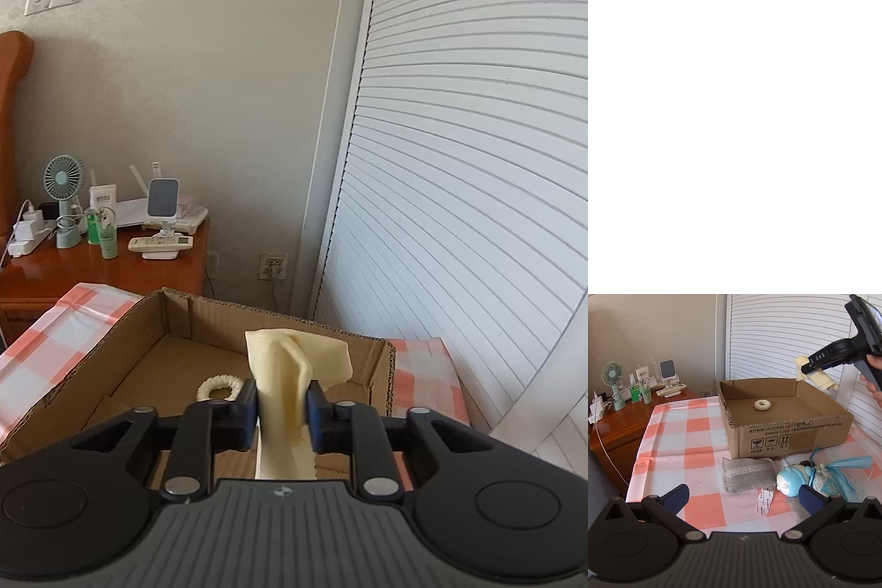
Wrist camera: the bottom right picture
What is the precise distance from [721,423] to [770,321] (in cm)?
57.6

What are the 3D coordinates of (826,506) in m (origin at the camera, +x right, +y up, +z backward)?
(0.049, -0.035, -0.076)

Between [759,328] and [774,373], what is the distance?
0.249 m

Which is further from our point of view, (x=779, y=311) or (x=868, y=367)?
(x=779, y=311)

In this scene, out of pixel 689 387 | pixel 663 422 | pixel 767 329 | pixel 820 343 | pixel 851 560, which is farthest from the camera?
pixel 689 387

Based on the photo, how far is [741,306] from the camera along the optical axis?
0.702 meters

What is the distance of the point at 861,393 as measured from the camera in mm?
398

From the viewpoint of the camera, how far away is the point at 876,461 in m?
0.278

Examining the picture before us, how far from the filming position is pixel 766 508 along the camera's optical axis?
22.2cm

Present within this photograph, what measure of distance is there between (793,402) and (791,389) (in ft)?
0.189

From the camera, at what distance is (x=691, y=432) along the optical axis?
0.369 meters

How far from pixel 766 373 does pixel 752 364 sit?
0.356ft

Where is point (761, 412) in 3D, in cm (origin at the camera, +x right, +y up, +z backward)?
(6.4, 7.0, -40.9)

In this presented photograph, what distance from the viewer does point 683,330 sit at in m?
0.766

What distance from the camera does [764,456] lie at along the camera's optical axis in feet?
0.941

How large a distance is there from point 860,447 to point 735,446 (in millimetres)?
301

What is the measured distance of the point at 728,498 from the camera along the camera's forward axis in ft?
0.781

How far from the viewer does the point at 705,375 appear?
3.352 ft

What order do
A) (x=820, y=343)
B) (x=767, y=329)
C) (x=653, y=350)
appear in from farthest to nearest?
(x=653, y=350), (x=767, y=329), (x=820, y=343)

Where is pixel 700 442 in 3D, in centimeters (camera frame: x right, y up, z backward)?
(-7.0, -0.3, -33.8)

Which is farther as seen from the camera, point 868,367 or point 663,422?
point 663,422

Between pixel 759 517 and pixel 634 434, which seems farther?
pixel 634 434

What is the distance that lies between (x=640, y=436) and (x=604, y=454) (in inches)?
6.01
